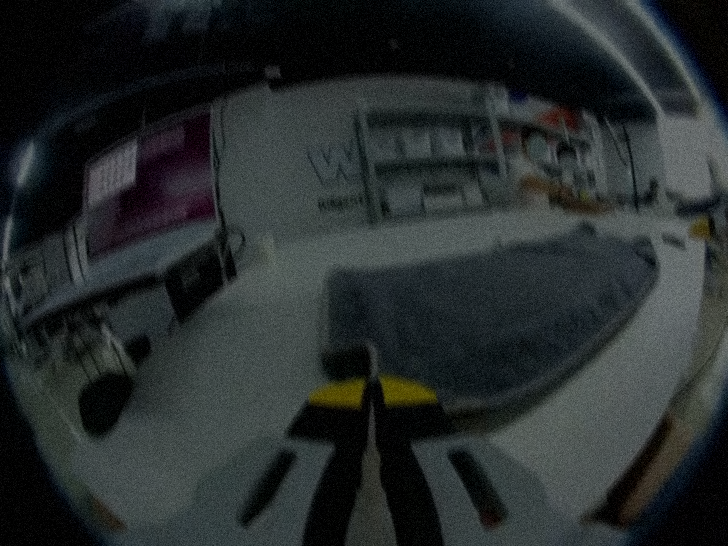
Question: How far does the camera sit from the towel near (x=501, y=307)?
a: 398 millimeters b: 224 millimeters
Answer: b

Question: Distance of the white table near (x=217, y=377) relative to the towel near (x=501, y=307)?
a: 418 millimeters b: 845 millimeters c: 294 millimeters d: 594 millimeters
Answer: c

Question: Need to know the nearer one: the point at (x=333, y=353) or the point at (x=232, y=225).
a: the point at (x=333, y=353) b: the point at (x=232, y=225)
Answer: a

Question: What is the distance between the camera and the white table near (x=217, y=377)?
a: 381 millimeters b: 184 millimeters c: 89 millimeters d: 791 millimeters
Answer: b

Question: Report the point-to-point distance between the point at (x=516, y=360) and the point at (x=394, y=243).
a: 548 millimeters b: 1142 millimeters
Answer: a

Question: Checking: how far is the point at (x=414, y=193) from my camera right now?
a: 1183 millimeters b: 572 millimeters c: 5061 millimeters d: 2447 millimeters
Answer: d

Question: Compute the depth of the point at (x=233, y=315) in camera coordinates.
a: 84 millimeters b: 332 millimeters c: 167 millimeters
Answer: b

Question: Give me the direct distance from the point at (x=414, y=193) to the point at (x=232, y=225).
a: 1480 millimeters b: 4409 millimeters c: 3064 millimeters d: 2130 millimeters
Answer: d

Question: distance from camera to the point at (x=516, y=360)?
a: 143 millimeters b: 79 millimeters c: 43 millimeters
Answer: a

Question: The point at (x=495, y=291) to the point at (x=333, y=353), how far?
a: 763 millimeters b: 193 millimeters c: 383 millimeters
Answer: b

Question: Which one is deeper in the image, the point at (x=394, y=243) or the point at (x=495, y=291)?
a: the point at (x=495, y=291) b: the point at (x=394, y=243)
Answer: b

